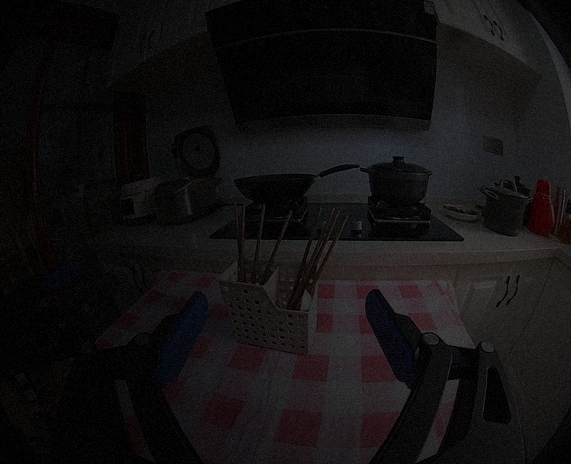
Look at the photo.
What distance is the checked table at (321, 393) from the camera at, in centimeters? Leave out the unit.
26.7
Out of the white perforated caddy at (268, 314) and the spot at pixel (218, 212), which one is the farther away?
spot at pixel (218, 212)
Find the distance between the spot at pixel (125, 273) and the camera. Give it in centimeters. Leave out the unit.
77.4
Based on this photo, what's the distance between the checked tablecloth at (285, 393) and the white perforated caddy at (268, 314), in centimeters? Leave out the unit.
13.0
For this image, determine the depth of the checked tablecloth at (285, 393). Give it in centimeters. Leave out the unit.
27.1
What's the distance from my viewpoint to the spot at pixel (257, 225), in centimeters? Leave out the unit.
74.1
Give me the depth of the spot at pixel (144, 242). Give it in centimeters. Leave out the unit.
68.9
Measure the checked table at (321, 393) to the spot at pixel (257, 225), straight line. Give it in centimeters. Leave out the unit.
56.6
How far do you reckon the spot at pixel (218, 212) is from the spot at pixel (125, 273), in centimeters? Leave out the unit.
52.5
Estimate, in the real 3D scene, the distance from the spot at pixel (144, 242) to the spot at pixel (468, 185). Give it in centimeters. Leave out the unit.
155.0
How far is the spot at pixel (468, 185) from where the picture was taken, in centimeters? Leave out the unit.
87.5
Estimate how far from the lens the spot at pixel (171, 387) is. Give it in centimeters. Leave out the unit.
26.7
